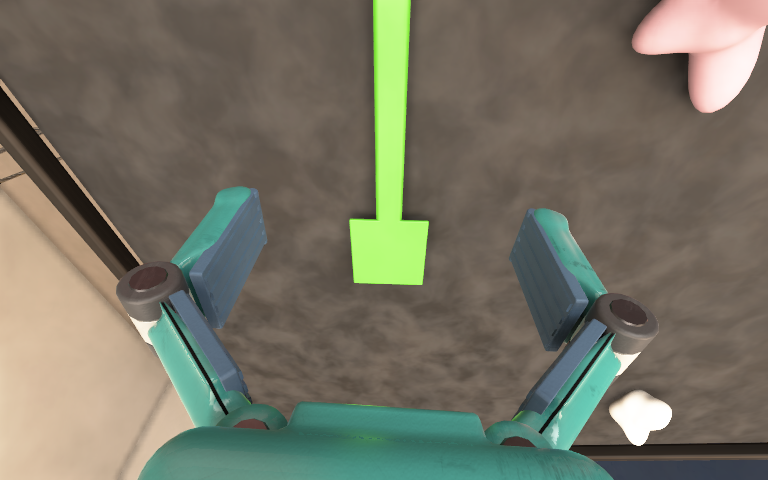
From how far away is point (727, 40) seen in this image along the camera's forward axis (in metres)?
0.176

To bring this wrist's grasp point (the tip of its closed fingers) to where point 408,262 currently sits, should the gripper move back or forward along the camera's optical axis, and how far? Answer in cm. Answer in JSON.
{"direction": "forward", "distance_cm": 19.6}

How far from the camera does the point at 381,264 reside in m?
0.336

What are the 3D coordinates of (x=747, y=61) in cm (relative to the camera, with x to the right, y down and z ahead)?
(20.0, -9.8, 19.7)

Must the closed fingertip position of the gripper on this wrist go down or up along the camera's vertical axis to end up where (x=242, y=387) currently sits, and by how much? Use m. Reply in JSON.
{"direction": "down", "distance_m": 0.039}

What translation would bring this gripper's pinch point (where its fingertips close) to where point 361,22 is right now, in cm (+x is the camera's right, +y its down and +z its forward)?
(-1.6, -12.8, 8.4)

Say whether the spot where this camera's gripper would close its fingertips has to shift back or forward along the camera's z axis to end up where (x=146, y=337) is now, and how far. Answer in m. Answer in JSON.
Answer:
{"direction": "back", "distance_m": 0.042}

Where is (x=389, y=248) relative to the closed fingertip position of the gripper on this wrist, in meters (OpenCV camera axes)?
(0.002, 0.014, 0.187)

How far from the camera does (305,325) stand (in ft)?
1.365

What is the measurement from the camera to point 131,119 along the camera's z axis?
0.872 ft

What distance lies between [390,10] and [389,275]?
0.710 ft

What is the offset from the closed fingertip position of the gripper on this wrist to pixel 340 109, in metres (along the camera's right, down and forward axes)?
(-0.034, -0.087, 0.119)

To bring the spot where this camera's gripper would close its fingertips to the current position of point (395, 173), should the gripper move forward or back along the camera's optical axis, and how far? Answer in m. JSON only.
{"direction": "forward", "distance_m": 0.138}

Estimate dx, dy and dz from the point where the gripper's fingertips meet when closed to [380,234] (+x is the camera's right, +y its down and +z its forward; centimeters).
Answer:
(-0.6, 0.1, 17.7)

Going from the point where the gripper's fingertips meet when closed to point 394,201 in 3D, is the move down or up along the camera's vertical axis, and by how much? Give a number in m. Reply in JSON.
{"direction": "up", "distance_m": 0.025}

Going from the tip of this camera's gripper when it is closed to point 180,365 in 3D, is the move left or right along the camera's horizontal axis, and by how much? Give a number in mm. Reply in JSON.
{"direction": "left", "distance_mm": 49}

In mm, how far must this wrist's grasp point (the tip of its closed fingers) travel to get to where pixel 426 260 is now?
213

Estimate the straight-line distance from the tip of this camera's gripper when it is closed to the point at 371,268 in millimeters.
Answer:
207
